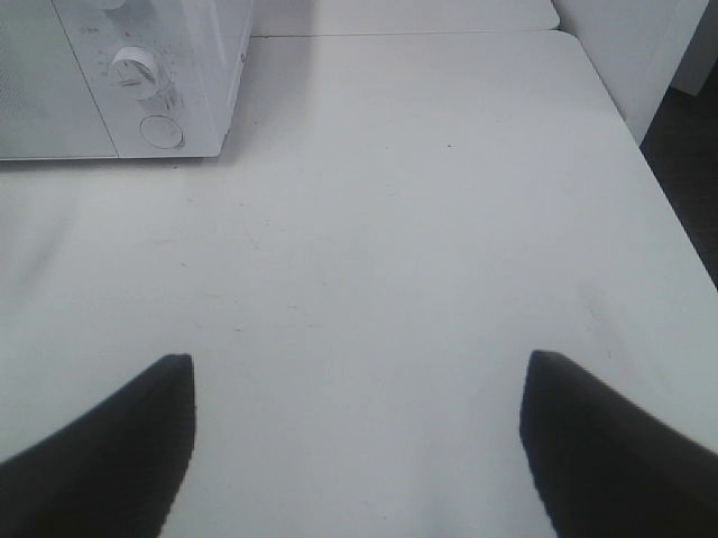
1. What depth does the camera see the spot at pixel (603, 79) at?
24.9 inches
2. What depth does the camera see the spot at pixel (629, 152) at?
21.6 inches
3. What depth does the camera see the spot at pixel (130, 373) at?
15.5 inches
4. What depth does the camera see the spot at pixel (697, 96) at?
72.7 inches
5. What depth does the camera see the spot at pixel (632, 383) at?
15.2 inches
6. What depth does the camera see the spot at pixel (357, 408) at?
14.7 inches
